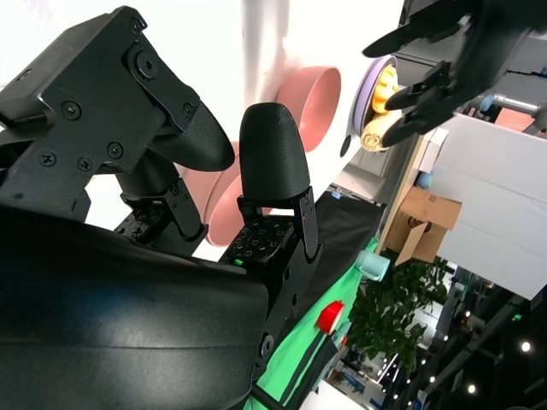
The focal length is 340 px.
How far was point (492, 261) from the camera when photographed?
2.369 m

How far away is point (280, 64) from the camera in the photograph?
417 millimetres

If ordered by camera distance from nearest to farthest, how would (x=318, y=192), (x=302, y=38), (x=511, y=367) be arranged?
(x=302, y=38) → (x=318, y=192) → (x=511, y=367)

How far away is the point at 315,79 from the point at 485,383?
630.3cm

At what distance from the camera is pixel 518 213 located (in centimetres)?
210.2

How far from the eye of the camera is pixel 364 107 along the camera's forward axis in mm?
710

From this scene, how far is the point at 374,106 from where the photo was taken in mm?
748

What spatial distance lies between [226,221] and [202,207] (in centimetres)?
5.4

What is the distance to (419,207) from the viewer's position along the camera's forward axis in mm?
2062

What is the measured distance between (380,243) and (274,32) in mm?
1999

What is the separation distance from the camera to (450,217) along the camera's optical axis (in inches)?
80.17

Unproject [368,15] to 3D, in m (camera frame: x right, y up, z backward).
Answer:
(0.165, 0.341, -0.593)

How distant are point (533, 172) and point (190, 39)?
228.6 cm

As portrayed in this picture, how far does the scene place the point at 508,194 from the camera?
2063 millimetres

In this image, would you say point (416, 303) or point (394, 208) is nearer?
point (394, 208)

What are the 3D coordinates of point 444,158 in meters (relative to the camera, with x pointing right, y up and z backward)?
(1.073, 0.312, -2.126)

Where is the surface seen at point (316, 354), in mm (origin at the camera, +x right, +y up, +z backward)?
(144, -515, -1179)

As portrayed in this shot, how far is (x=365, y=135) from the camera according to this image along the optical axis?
0.743 meters

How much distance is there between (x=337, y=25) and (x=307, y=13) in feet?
0.353

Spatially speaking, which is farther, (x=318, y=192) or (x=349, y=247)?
(x=349, y=247)

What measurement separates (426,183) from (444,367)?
4.868 meters

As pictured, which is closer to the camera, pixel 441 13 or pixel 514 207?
pixel 441 13

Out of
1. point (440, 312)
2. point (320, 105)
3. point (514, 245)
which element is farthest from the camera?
point (440, 312)
